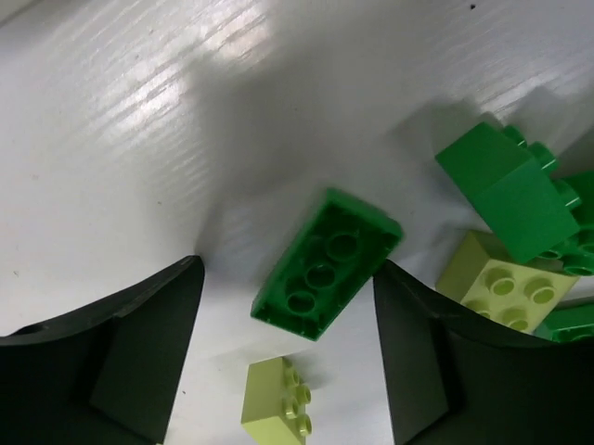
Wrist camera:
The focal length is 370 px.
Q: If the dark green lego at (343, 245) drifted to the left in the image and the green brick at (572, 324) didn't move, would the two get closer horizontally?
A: No.
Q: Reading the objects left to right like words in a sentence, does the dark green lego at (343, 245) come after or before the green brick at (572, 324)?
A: Before.
